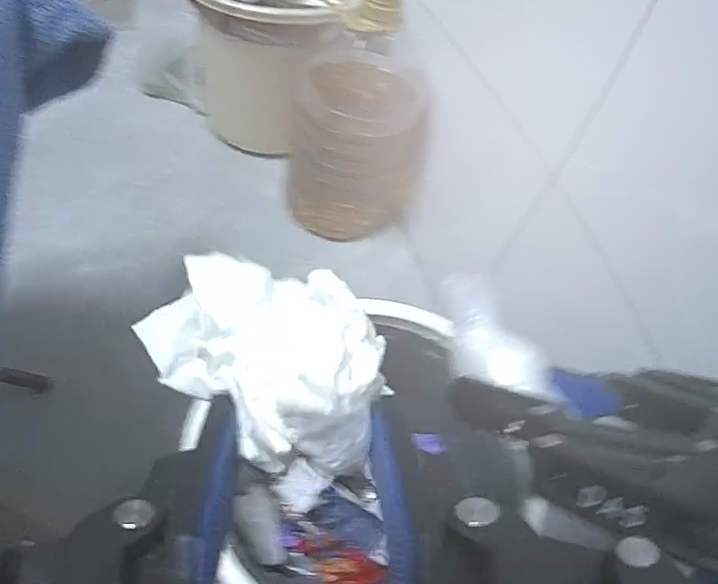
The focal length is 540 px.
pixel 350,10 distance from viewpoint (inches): 21
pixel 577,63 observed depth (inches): 16
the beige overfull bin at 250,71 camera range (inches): 26
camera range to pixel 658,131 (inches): 13
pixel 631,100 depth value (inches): 14
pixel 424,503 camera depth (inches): 3
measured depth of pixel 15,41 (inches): 10
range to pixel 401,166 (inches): 27
